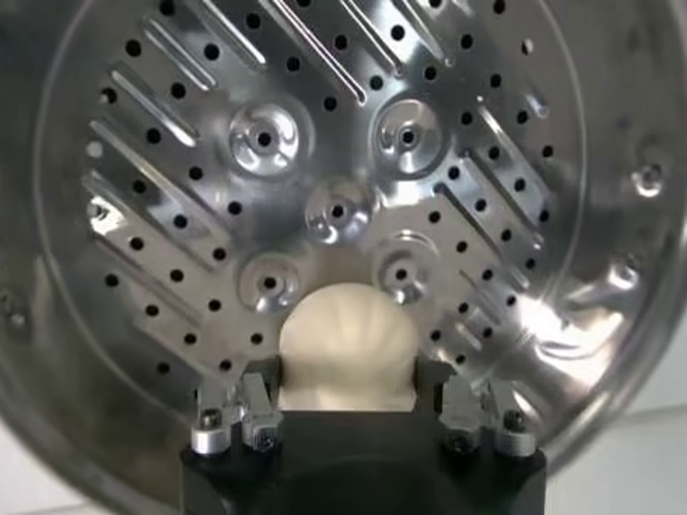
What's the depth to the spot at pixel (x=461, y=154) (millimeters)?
Close to 250 mm.

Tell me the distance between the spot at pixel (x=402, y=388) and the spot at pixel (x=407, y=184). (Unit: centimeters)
Somewhere around 10.6 cm.

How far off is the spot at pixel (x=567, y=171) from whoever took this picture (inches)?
10.1 in.

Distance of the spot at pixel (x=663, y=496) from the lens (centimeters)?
About 41.7 cm from the camera.

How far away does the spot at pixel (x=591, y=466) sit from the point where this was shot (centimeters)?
Roughly 44.9 cm from the viewpoint.

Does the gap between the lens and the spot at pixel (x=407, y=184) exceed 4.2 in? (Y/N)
Y

